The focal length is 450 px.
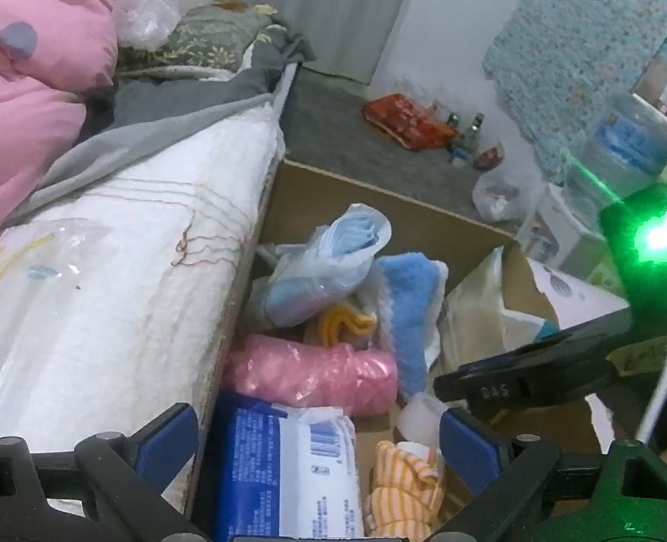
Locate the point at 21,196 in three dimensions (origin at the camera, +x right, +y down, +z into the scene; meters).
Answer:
(-0.230, -0.060, 0.279)

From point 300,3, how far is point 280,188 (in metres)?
2.61

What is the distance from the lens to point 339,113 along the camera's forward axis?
7.189 ft

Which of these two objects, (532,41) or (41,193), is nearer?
(41,193)

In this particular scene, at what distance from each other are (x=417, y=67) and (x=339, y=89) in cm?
48.6

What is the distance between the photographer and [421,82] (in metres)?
2.51

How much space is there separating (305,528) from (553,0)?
2.43m

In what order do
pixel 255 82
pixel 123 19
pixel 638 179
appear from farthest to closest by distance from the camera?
pixel 638 179 > pixel 255 82 > pixel 123 19

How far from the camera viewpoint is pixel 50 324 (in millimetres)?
212

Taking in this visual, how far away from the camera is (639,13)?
120.6 centimetres

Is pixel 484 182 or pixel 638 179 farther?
pixel 484 182

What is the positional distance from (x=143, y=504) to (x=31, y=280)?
21.8 centimetres

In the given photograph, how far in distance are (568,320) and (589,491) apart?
19.71 inches

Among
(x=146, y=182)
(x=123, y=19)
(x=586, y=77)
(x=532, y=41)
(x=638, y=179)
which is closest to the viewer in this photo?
(x=146, y=182)

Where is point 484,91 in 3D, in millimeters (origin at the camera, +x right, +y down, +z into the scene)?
(866, -1044, 2392)

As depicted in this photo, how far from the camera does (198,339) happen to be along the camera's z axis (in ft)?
0.87

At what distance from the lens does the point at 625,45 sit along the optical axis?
1292 mm

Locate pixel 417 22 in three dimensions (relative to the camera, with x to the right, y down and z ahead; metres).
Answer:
(0.491, -1.445, 2.333)

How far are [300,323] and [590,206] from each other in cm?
114.0

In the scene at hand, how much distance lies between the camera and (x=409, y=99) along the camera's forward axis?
7.367 feet

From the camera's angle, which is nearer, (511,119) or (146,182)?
(146,182)

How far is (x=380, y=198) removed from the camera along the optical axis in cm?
34.9

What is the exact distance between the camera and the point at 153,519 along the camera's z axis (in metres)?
0.06
